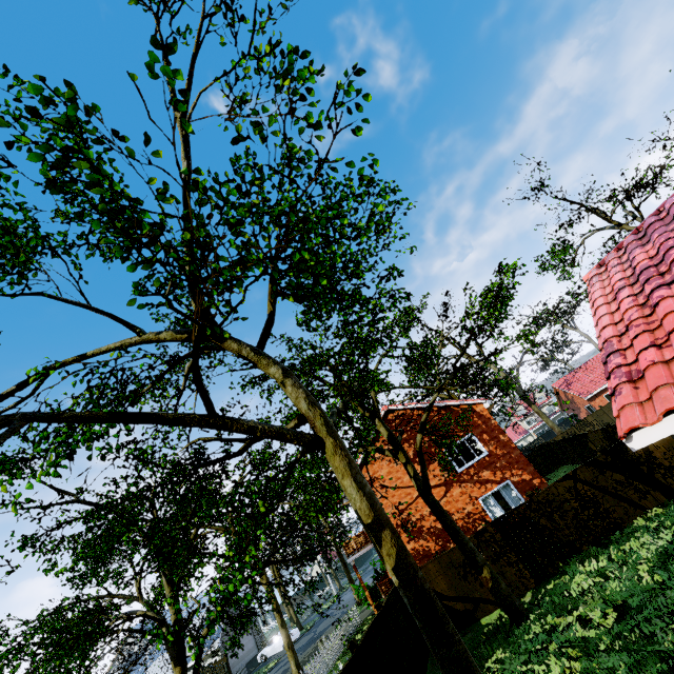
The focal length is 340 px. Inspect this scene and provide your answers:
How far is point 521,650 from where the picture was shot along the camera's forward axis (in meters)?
9.28

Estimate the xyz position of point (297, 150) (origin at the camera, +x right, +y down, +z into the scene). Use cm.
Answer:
(-51, -243, 438)

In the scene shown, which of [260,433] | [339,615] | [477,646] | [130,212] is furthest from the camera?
[339,615]

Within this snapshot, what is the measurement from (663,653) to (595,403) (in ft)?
132

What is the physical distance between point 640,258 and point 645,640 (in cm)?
811

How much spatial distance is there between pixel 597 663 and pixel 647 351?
6701 mm

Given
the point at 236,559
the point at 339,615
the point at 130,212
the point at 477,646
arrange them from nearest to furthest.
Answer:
the point at 130,212
the point at 236,559
the point at 477,646
the point at 339,615

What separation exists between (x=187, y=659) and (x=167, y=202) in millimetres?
46574

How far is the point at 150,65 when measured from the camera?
301 cm

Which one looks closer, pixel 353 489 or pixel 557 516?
pixel 353 489

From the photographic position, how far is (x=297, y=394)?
7020 mm

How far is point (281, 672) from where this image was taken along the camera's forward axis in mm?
25516

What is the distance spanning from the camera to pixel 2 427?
4629mm

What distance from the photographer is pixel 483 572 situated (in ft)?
37.5

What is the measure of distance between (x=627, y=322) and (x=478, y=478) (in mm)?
15011

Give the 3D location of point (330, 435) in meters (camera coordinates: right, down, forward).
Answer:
(-0.13, 1.91, 6.54)

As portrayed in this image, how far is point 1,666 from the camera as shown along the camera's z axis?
33.2 ft

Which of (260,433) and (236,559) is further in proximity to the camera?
(236,559)

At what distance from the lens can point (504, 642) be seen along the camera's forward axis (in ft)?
33.9

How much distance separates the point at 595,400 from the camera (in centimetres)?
3906

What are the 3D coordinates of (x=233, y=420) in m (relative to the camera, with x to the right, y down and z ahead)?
(-1.92, 1.55, 6.25)

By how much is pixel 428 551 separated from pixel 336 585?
151 feet

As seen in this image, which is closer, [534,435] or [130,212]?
[130,212]
